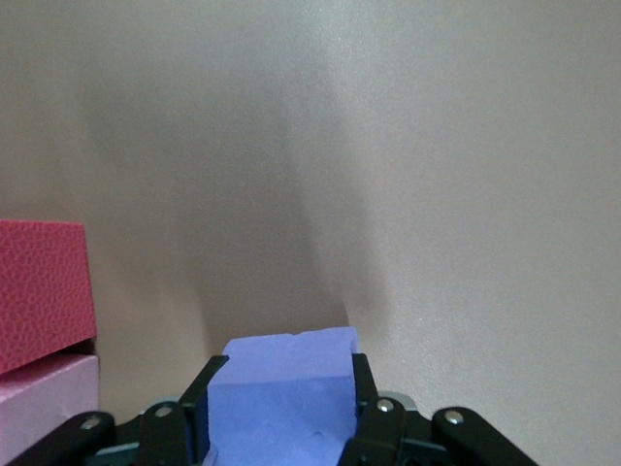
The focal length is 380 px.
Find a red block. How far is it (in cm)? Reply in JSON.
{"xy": [46, 296], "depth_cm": 16.5}
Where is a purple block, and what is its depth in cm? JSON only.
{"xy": [283, 395], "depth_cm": 12.1}
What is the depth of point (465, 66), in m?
0.188
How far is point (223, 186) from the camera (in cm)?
19.4
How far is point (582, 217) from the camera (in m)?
0.183
